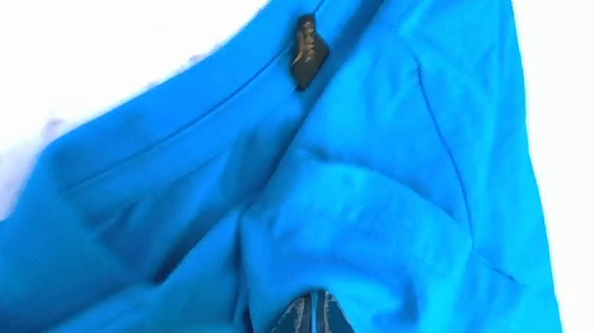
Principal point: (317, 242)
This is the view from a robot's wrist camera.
Operator: How far is the small black size tag from the closed-fingertip point along each camera axis (x right, y down, z forward)? Report x, y, z in centimeters, measured from the fingertips.
Robot: (0.0, -7.5, 0.0)
